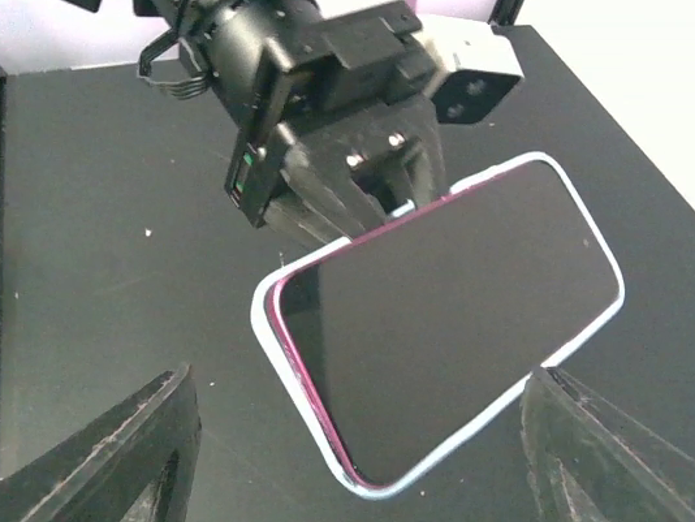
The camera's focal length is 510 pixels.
left or right to line up w/ the phone? Answer: right
Forward gap along the tool axis between gripper tips and the phone? Answer: about 6.0 centimetres
